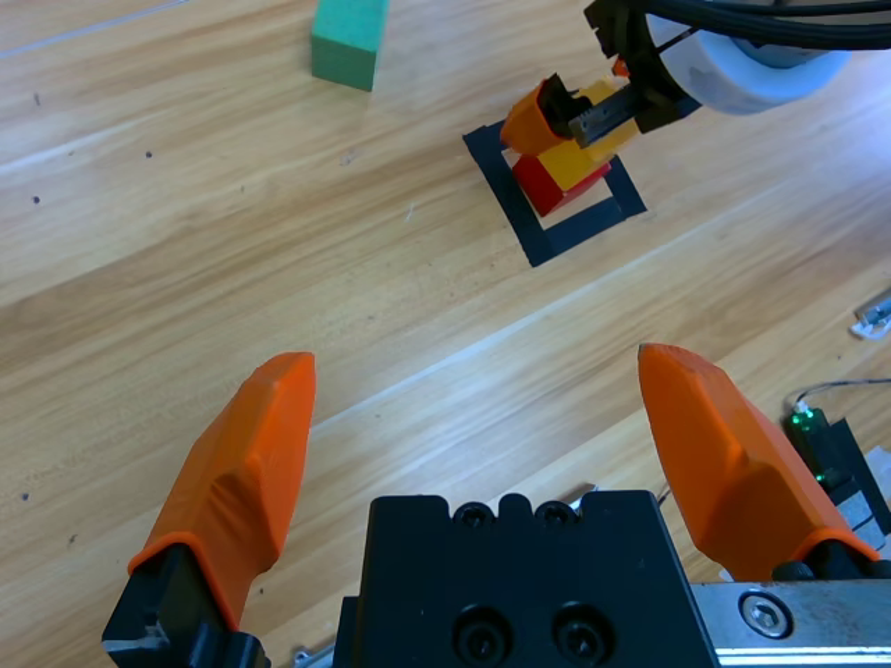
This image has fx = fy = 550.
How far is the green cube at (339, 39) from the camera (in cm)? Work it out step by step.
Real span ≈ 3.9 cm
Opposite edges: (313, 35), (379, 45)
Span in pixels = √((379 - 313)² + (45 - 35)²) = 67 px
Distance = focal length · real span / span in pixels = 550 · 3.9 / 67 = 32.0 cm
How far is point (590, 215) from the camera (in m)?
0.386
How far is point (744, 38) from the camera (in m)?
0.185
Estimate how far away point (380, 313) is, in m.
0.346
